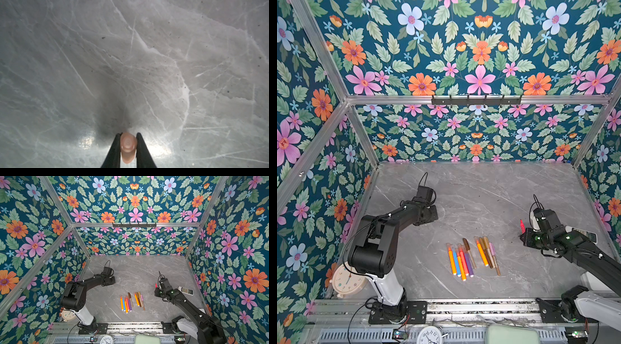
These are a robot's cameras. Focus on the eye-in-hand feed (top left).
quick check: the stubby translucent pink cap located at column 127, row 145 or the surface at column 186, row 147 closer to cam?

stubby translucent pink cap located at column 127, row 145

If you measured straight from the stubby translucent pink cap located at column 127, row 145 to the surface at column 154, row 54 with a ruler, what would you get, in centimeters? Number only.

9.1

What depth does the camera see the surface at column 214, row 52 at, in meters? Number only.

0.116

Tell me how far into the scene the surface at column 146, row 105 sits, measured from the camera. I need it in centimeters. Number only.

10.9

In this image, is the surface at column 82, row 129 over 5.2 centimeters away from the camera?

yep

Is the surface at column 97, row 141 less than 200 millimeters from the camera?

yep

